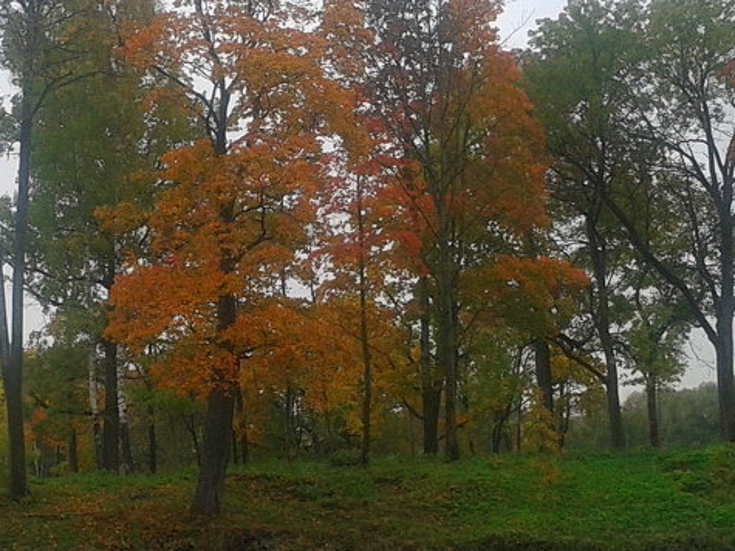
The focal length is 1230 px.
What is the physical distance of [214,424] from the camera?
25553 millimetres

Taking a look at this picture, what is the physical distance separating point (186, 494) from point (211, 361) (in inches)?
190

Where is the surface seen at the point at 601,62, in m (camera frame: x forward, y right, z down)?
(35.16, 6.34, -5.79)

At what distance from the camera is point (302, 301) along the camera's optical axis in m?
27.1

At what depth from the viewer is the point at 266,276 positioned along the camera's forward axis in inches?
980

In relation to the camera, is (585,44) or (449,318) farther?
(585,44)

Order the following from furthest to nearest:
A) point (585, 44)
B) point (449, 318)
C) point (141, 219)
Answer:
point (585, 44) → point (449, 318) → point (141, 219)

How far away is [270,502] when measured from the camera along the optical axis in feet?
89.0

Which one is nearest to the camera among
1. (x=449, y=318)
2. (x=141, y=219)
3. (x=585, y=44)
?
(x=141, y=219)

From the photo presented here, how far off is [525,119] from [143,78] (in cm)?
1028

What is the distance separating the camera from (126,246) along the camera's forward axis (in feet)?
106

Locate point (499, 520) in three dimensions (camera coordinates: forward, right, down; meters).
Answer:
(26.24, 2.77, 5.21)

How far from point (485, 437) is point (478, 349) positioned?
75.2 ft

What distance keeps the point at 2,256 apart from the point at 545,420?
17676mm

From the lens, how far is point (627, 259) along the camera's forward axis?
39.7 meters

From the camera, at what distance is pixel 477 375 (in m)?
39.3

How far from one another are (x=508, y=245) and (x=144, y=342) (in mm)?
14416

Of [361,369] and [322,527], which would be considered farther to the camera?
[361,369]

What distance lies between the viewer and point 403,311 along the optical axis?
115ft

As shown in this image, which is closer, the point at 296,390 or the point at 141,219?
the point at 141,219

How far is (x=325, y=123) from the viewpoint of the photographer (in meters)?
25.3

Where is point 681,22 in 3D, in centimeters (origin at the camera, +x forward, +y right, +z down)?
(3373, 811, -655)

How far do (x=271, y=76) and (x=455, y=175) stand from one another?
8.58 metres
